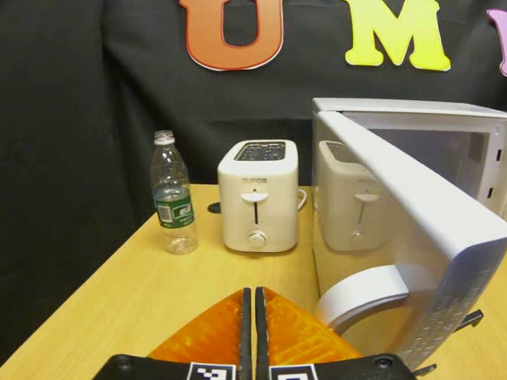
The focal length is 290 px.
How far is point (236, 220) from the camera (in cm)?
40.3
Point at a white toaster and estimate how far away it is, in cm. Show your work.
Pixel: (258, 164)
Endpoints: (219, 196), (296, 195)
Size in pixels = √((296 − 219)² + (196 − 195)²) = 77 px
Physical size ≈ 10.8 cm
Depth = focal length × physical size / size in pixels = 290 × 10.8 / 77 = 40.7 cm
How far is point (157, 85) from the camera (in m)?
0.69
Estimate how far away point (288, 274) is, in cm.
37.1
